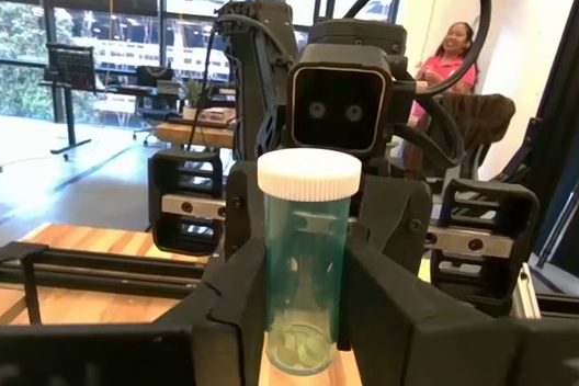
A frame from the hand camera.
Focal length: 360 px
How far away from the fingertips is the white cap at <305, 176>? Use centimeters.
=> It's 3.5 centimeters.
